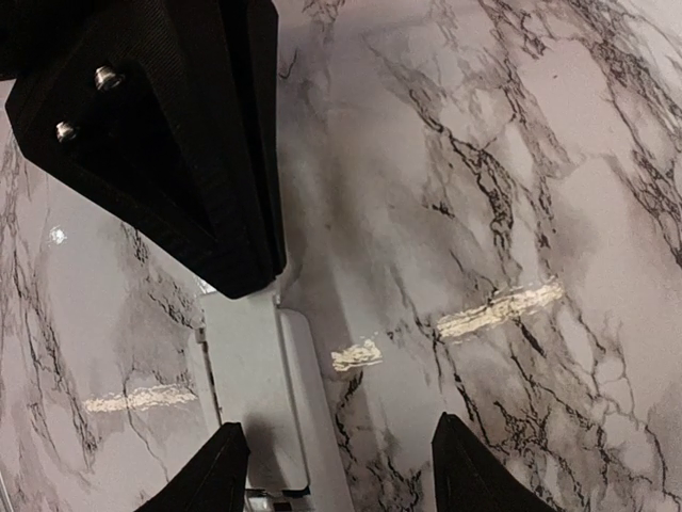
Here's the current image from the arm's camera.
Guess how far the surface at (x=237, y=249) is from the lens. (in centimetres) Digits only. 8.7
Now find how far the surface at (x=21, y=345) is from the surface at (x=75, y=217). (in centimetres) Digits only. 8.1
Give the depth of the surface at (x=21, y=345) relative to the camera. (in centimetres) Digits only. 14.8
Estimate the camera's range to the surface at (x=144, y=479). (in centimetres) Digits only. 12.1
